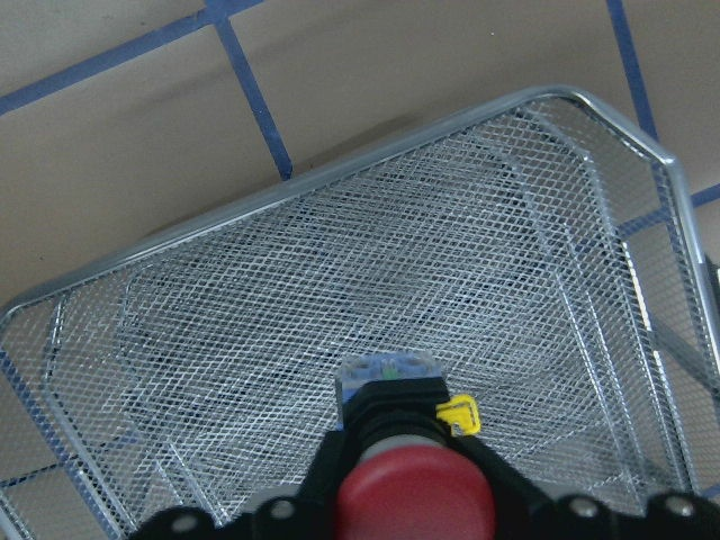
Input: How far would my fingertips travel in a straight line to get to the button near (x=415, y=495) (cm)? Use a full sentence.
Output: From the fingertips, the distance to the button near (x=415, y=495) comes to 3.6 cm.
